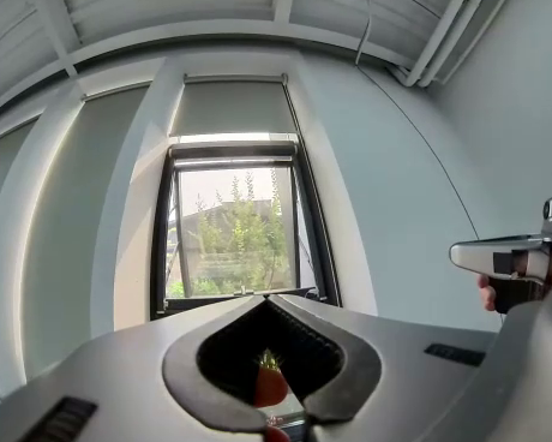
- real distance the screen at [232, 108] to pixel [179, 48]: 26.5 in.
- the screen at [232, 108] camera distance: 37.8 in.
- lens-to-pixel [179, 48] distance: 33.7 in.
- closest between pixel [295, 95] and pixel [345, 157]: Pixel [345, 157].
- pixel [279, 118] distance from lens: 38.7 in.
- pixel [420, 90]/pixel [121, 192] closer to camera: Pixel [121, 192].
